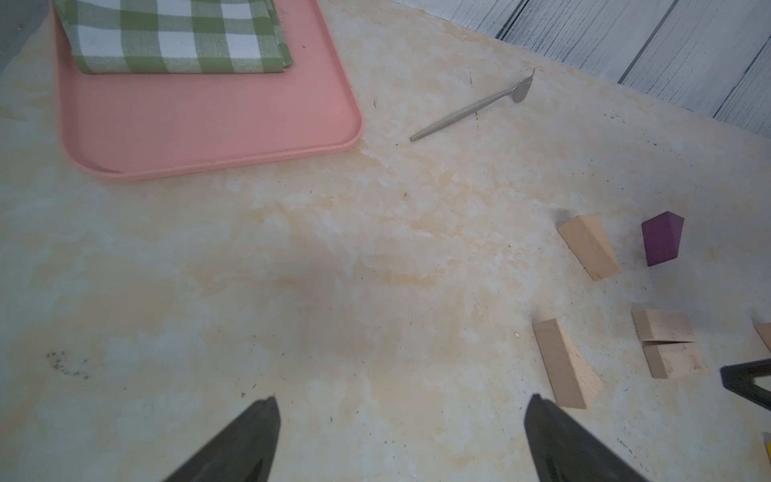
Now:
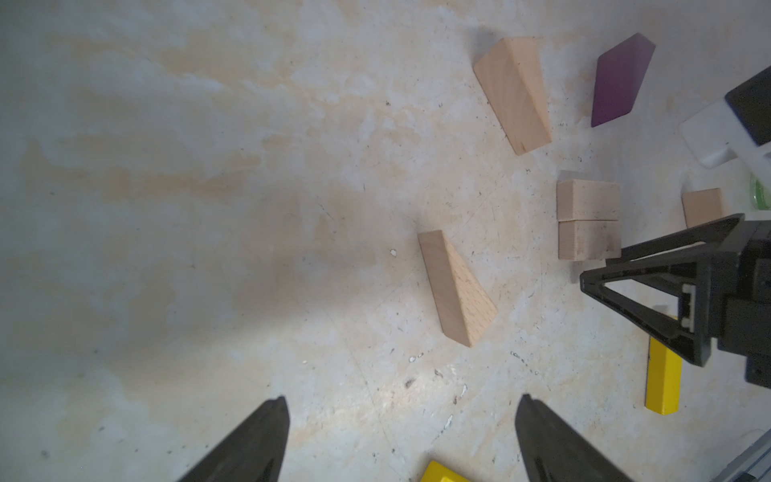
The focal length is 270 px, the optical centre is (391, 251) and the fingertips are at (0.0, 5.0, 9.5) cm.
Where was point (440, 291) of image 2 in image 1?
[553, 366]
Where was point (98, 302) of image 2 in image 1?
[368, 334]
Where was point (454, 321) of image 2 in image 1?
[568, 389]
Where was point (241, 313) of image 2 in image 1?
[431, 356]
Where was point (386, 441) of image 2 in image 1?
out of view
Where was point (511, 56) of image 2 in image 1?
[584, 224]
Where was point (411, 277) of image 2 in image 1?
[529, 354]
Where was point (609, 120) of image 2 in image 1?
[661, 262]
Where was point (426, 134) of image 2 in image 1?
[532, 263]
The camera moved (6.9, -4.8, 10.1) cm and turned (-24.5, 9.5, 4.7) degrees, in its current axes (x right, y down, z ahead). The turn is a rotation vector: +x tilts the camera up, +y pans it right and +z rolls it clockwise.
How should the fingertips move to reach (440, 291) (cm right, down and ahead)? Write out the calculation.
Same point in image 1: (553, 366)
Lens distortion: small, but non-square pixels can throw off triangulation
Depth ≈ 16.1 cm
Right of the camera ≈ 2.9 cm
Down from the camera ≈ 2.2 cm
From the fingertips = (right, down, depth) - fingertips = (2.9, 2.2, 16.1) - (0.0, 5.0, 9.5) = (2.9, -2.8, 6.6) cm
Is that point where the fingertips would close? no
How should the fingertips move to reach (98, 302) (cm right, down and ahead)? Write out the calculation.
Same point in image 1: (368, 334)
Lens distortion: small
With the camera's turn undone = (368, 334) rotated by (24.5, -9.5, -4.7) degrees = (325, 220)
Disparity in x = 325 - 98 = 227 px
Pixels from centre = 325 - 391 = -66 px
Depth = (focal length · move right - pixels from centre · move ahead) / disparity = (270 · 6.9 - (-66) · 10.1) / 227 = (1863 - (-666.6)) / 227 = 2529.6 / 227 = 11.1 cm
Right of the camera ≈ -12.1 cm
Down from the camera ≈ 1.9 cm
From the fingertips = (right, down, depth) - fingertips = (-12.1, 1.9, 11.1) - (0.0, 5.0, 9.5) = (-12.1, -3.1, 1.6) cm
Is that point where the fingertips would close? no
